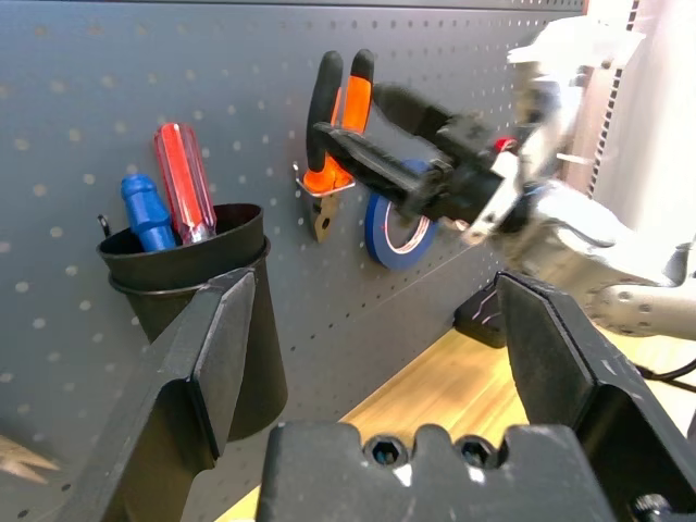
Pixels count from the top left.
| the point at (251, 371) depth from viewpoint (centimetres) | 23.0 |
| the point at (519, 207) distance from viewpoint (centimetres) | 29.5 |
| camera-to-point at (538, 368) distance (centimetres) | 9.5 |
